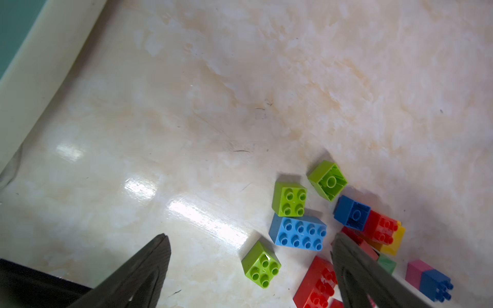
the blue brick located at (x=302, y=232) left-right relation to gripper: right
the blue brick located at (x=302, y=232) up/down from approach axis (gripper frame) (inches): down: 3
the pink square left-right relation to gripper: right
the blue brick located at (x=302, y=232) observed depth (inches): 8
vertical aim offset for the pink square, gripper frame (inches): down: 8
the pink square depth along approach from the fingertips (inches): 4
